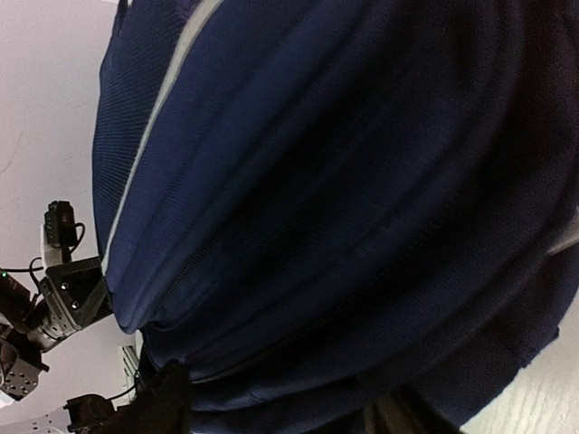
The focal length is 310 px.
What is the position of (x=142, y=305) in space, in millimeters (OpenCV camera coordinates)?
(-66, 41, 134)

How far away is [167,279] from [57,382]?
644mm

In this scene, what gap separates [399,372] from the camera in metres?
0.077

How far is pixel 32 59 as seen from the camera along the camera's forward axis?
42.0 centimetres

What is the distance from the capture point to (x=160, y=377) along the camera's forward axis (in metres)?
0.078

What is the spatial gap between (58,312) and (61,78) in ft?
1.581

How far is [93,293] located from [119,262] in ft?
0.514

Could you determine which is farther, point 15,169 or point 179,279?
point 15,169

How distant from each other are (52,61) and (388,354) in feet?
2.319

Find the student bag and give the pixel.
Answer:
(344,181)

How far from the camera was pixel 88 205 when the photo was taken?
20.73 inches

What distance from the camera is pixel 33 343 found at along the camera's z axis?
0.278 m

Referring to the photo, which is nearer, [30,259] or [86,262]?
[86,262]

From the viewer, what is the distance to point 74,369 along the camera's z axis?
500mm

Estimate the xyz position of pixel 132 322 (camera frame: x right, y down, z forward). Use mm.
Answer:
(-82, 58, 151)

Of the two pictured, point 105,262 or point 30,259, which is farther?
point 30,259

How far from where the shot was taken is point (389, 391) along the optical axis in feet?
0.240

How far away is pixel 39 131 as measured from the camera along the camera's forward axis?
0.452 metres
